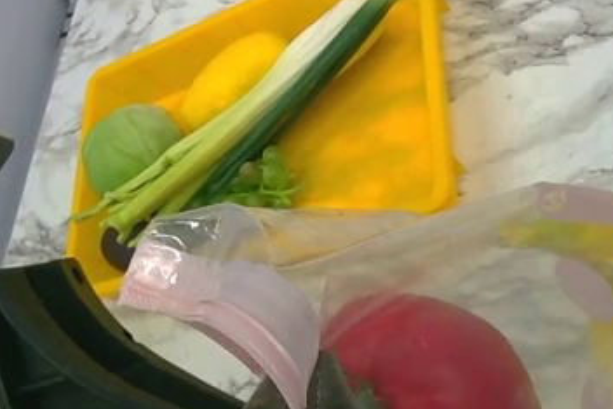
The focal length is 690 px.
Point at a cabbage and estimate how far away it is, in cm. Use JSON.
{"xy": [126, 143], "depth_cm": 59.6}
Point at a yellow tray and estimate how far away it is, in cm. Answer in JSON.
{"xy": [370, 148], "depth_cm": 56.1}
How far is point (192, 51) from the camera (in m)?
0.65
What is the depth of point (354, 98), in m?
0.58
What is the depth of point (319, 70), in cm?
54.2
